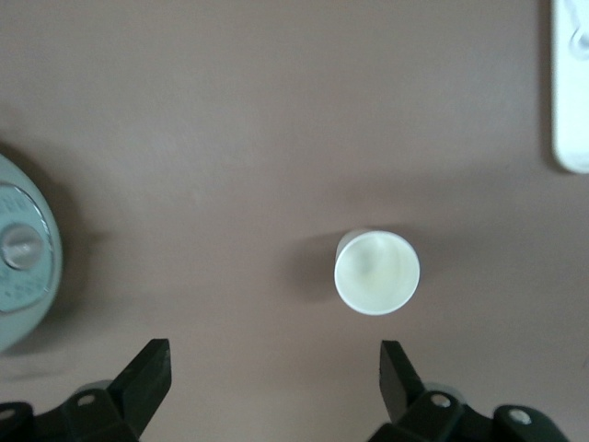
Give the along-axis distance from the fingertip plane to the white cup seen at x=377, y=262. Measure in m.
Roughly 0.240 m
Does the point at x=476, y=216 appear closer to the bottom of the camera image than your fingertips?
No
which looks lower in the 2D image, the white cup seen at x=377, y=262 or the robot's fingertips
The robot's fingertips
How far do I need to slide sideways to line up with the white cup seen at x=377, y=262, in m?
Right 0.101 m
